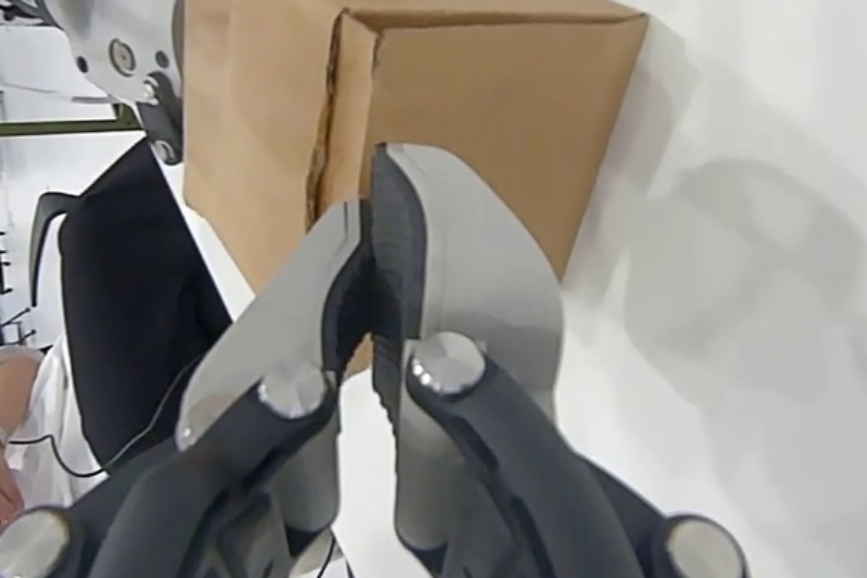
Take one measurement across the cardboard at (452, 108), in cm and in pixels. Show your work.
True size ≈ 11.4 cm
Edges: (184, 108), (618, 108)
Apparent size = 618 - 184 = 434 px
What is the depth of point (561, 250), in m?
0.185
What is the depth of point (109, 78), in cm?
22.0
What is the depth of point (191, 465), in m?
0.075
